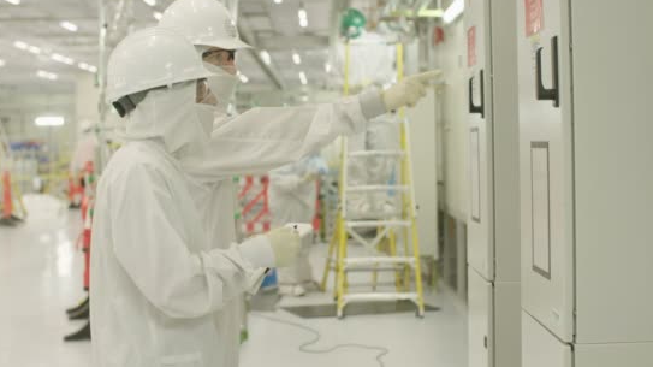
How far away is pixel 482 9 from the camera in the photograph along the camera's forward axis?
2578 millimetres

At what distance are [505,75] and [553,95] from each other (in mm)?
911

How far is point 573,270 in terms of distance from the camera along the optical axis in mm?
1675

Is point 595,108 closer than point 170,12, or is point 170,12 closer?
point 595,108

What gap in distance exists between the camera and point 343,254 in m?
5.46

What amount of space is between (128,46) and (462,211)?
13.8ft

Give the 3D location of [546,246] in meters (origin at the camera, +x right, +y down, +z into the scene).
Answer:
(0.62, 0.17, 1.82)

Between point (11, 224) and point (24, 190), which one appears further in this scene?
point (24, 190)

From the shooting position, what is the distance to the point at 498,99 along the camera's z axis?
8.43 ft

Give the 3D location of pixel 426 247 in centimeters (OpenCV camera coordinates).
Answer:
(98, 63, 639)

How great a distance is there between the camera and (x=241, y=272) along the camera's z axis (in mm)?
1654

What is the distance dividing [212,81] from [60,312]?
4.28 m

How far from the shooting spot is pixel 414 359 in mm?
4305

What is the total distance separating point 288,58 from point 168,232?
618 inches

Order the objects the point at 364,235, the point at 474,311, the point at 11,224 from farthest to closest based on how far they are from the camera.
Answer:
the point at 11,224 → the point at 364,235 → the point at 474,311

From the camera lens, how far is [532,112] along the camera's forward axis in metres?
1.91

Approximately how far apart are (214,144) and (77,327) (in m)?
3.76

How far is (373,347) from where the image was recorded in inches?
181

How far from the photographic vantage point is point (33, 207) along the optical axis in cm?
1592

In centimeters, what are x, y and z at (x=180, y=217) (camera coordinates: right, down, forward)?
(-38, 9, 169)

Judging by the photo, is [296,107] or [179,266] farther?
[296,107]

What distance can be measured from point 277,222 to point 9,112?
878 inches

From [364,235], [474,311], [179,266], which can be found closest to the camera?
[179,266]
